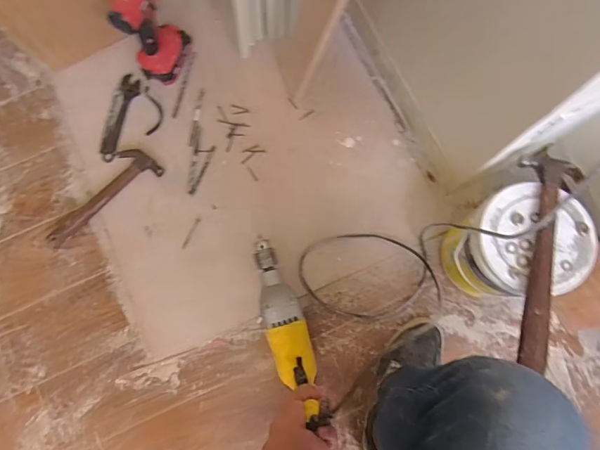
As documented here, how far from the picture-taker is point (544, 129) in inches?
23.36

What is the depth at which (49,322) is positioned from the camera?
823mm

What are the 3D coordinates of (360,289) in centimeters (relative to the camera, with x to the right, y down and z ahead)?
(11.9, 12.6, 83.4)

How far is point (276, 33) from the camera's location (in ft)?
3.043

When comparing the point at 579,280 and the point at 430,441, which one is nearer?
the point at 430,441

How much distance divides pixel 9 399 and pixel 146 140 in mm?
555

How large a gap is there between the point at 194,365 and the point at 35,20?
2.356 ft

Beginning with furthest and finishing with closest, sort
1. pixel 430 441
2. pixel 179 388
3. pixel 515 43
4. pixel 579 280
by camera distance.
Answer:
1. pixel 179 388
2. pixel 515 43
3. pixel 579 280
4. pixel 430 441

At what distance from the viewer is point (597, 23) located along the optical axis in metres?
0.621

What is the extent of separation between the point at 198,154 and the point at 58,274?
1.205 feet

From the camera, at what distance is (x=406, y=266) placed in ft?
2.754

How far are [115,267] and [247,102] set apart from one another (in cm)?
43.7

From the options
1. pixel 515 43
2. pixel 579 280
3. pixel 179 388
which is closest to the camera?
pixel 579 280

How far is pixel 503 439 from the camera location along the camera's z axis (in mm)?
332

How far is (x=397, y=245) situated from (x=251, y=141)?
0.369 meters

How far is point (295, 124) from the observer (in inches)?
35.41

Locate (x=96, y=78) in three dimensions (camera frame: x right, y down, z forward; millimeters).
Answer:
(-431, -311, 901)

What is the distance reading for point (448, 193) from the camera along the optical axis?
0.871 meters

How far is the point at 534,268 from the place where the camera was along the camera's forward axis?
624 millimetres

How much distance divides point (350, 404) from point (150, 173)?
1.972ft

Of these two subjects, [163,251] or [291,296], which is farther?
[163,251]

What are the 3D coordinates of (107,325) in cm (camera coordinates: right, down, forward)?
(-37.0, 19.3, 82.0)

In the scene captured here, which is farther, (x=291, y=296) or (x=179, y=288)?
(x=179, y=288)
